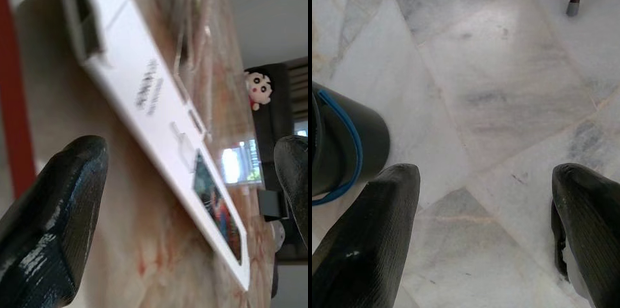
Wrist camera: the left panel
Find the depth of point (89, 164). Approximately 3.0 in.
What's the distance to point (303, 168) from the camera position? Approximately 3.2 in.
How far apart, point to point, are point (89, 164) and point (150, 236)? Approximately 4.8 in.
